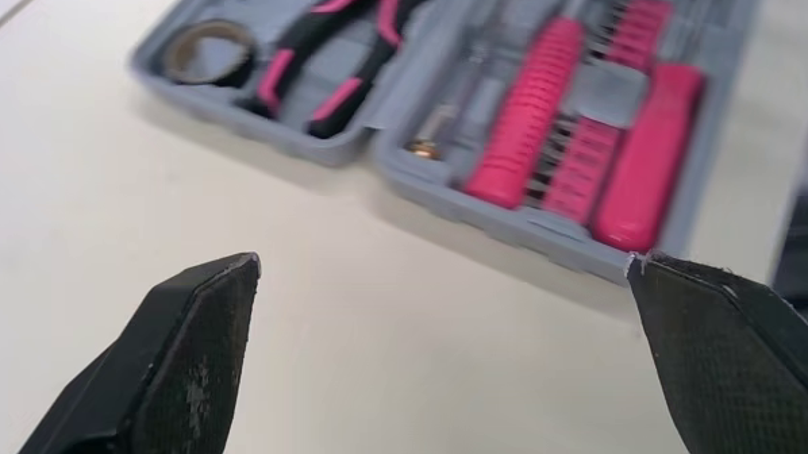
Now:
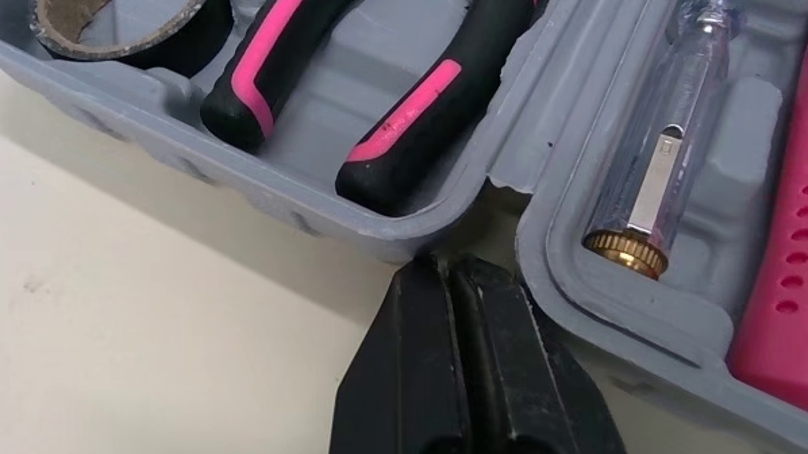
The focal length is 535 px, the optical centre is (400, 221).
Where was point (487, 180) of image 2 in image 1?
[366, 125]
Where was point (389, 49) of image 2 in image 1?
[332, 74]
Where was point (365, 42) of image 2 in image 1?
[321, 71]
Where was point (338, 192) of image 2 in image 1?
[303, 132]
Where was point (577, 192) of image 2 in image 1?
[397, 126]
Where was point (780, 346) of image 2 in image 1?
[472, 179]
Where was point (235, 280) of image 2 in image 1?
[262, 178]
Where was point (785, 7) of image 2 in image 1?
[518, 46]
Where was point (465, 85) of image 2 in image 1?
[359, 88]
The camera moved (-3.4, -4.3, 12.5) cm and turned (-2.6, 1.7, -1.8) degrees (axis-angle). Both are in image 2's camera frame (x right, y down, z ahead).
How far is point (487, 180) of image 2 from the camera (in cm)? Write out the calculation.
Match in image 1: (366, 125)
Lens distortion: small
Corrected for the turn = (366, 125) rotated by (2.6, -1.7, 1.8) degrees = (353, 98)
Disparity in x = 353 − 487 = -134 px
Pixels from centre = 353 − 400 = -47 px
Depth = (focal length × move right − pixels from centre × move ahead) ÷ disparity = (535 × (-3.4) − (-47) × 12.5) ÷ (-134) = (-1819 − (-587.5)) ÷ (-134) = -1231.5 ÷ (-134) = 9.2 cm
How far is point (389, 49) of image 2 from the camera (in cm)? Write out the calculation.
Match in image 1: (332, 74)
Lens distortion: small
Corrected for the turn = (332, 74) rotated by (2.6, -1.7, 1.8) degrees = (320, 45)
Disparity in x = 320 − 389 = -69 px
Pixels from centre = 320 − 400 = -80 px
Depth = (focal length × move right − pixels from centre × move ahead) ÷ disparity = (535 × (-3.4) − (-80) × 12.5) ÷ (-69) = (-1819 − (-1000)) ÷ (-69) = -819 ÷ (-69) = 11.9 cm
